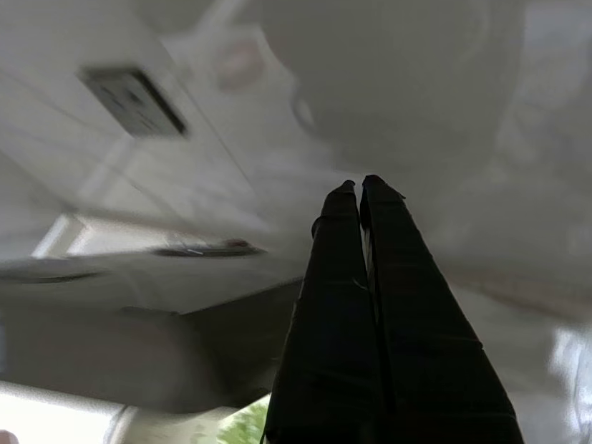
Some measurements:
<question>Tell me the distance from the viewpoint to the spot at pixel [13, 231]. Tell me briefly.</question>
<answer>Close to 82.6 cm.</answer>
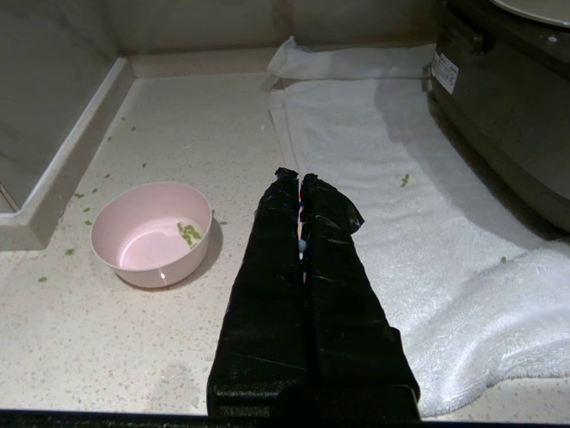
<question>Tell me the distance from the viewpoint to the spot at pixel [252, 140]. Tell me briefly.</question>
<answer>Close to 53.8 cm.</answer>
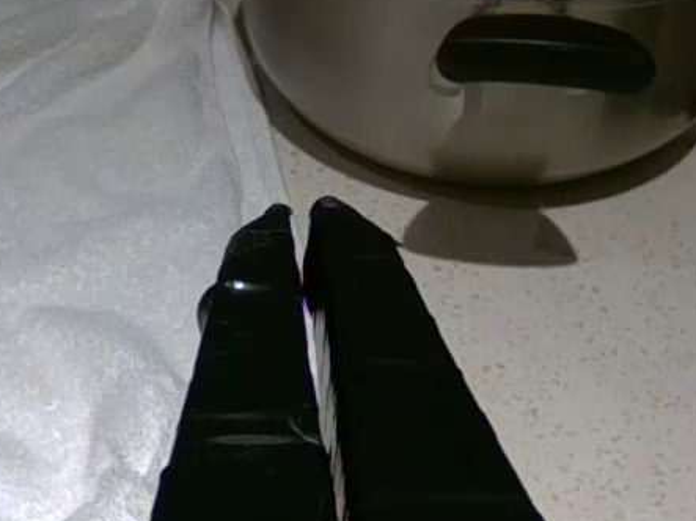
<question>Tell me the distance from the viewpoint to the spot at pixel [500, 399]. Tell me briefly.</question>
<answer>Close to 38.1 cm.</answer>
